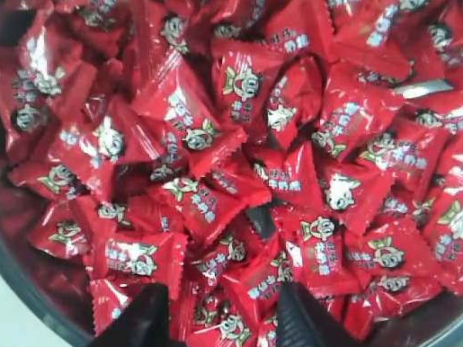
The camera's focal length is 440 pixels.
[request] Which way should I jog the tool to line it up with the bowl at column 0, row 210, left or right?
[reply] left
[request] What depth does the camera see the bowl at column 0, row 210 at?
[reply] about 19.2 centimetres
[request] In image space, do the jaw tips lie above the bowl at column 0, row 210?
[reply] no
